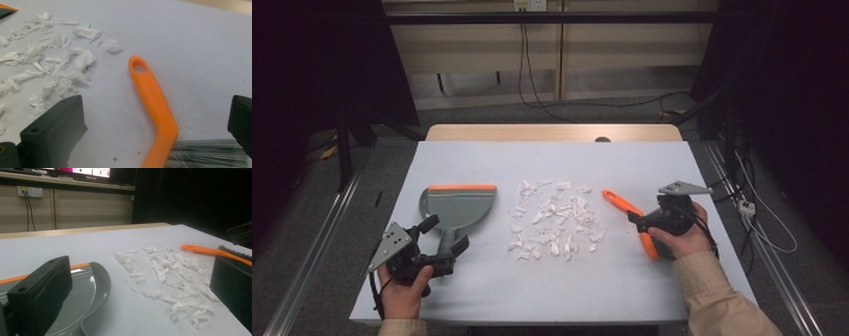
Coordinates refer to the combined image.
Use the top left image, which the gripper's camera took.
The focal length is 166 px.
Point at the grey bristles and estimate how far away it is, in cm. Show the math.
Location: (208, 163)
Opposite edges: (167, 160), (247, 160)
Size in the image = 247 − 167 = 80 px
Physical size ≈ 6.8 cm
Distance from the camera = focal length × physical size ÷ size in the image = 166 × 6.8 ÷ 80 = 14.1 cm
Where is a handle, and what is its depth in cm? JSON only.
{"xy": [155, 106], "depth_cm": 16.6}
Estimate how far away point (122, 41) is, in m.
0.242
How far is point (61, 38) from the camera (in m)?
0.255
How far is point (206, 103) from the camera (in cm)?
17.5
